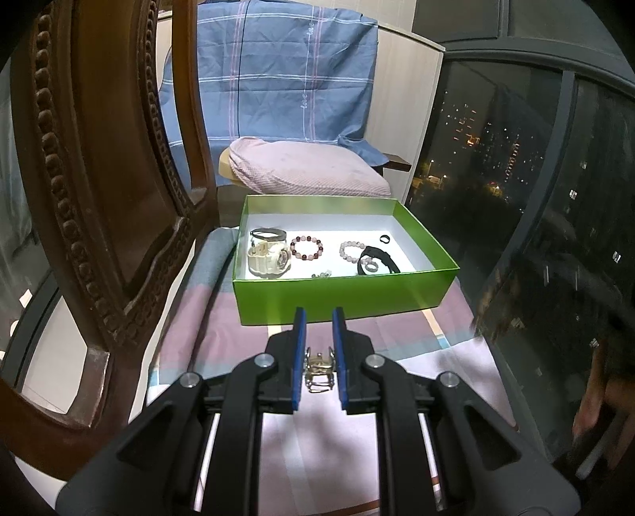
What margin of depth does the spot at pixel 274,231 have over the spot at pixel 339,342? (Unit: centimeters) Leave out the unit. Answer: 31.4
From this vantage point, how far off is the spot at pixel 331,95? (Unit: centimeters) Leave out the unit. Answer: 90.8
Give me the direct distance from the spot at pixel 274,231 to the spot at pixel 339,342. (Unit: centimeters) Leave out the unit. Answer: 33.2
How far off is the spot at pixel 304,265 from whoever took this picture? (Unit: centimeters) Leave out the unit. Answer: 36.8
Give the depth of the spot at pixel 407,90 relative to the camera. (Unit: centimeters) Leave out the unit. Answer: 94.4
